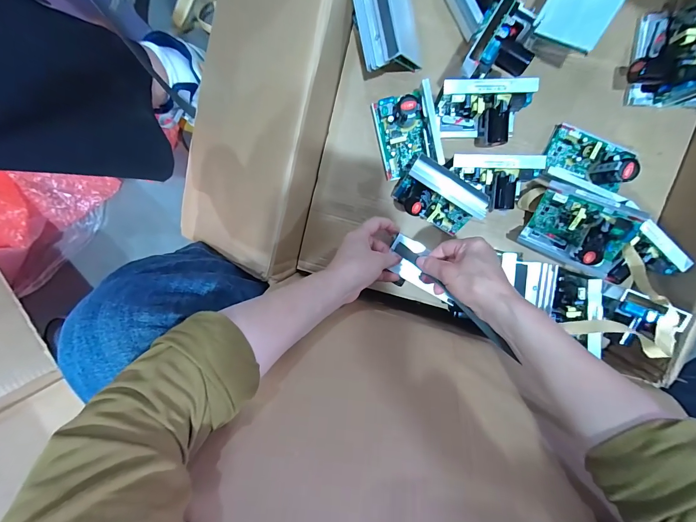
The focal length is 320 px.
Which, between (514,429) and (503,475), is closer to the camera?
(503,475)

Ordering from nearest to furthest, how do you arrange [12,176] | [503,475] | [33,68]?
[503,475] → [33,68] → [12,176]

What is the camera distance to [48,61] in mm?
322

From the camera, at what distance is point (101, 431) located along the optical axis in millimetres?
176

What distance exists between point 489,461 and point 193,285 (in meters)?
0.335

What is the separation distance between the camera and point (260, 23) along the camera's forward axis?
43.2 centimetres

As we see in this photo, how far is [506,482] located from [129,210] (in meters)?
0.847

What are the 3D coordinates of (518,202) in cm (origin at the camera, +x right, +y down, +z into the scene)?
(25.4, -8.7, 47.6)

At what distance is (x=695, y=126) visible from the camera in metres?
0.442

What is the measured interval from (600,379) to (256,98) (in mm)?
490

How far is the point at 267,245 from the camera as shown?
1.383 ft

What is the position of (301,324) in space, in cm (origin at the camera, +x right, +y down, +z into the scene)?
(-4.5, 6.1, 31.1)

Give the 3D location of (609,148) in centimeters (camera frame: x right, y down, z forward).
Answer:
(36.1, -15.6, 44.1)

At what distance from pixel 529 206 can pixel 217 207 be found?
47.1cm

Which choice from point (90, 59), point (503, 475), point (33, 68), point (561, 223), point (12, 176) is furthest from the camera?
point (12, 176)

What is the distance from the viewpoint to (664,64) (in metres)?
0.414

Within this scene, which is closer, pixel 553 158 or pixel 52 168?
pixel 52 168

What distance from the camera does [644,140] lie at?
0.459 meters

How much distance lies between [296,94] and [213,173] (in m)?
0.198

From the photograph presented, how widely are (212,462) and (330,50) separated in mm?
470

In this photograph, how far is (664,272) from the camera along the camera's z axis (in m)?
0.413

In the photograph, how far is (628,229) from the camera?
15.22 inches

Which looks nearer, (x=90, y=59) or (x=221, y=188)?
(x=90, y=59)
